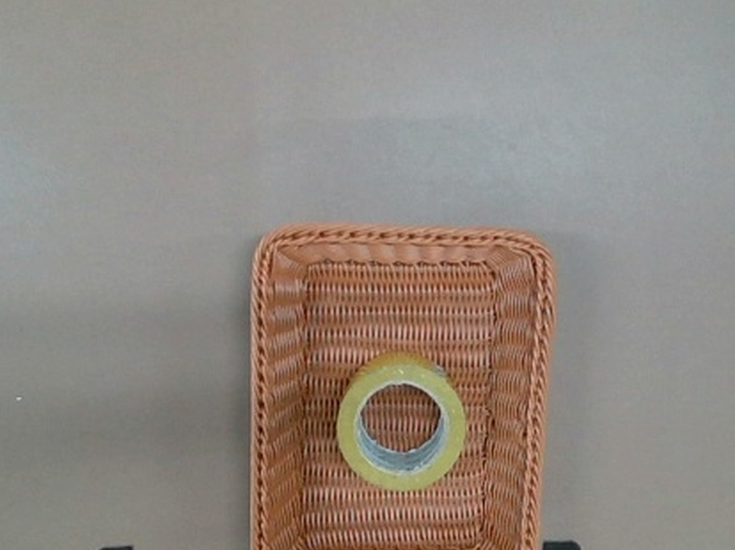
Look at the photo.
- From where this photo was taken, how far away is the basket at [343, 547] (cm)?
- approximately 64.8 cm
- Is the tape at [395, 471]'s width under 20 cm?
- yes
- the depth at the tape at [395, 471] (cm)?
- approximately 59.9 cm
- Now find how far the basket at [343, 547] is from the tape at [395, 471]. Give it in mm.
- approximately 108 mm
